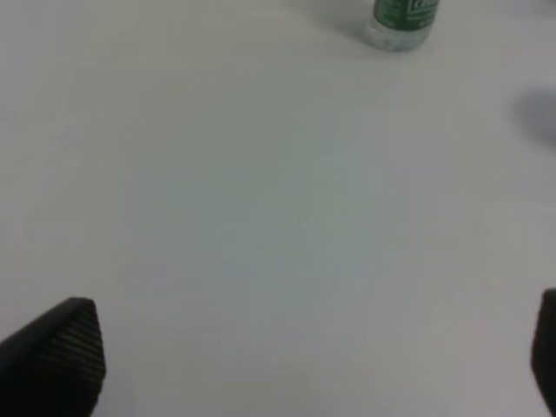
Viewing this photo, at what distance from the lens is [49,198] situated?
398 millimetres

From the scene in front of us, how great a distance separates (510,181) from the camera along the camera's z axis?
1.409ft

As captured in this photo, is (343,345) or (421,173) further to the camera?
(421,173)

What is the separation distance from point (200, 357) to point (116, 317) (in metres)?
0.061

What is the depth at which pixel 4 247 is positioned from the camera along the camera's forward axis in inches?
14.52

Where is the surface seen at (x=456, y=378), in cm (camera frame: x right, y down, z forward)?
(10.6, 10.2, 32.6)

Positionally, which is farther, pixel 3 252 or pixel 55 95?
pixel 55 95

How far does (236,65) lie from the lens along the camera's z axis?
1.664ft

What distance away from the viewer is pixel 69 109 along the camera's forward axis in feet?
1.507

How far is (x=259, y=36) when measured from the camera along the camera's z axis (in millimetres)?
537

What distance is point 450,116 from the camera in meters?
0.474

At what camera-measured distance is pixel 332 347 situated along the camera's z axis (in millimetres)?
334

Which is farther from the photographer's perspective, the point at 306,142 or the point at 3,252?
the point at 306,142

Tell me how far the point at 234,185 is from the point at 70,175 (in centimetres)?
12.7

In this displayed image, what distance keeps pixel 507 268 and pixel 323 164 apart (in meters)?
0.159

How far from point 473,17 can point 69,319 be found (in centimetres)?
57.8

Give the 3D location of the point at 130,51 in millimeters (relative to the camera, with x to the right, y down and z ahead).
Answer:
(-147, -155, 513)

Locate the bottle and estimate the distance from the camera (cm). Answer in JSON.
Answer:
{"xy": [401, 21], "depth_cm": 48.1}
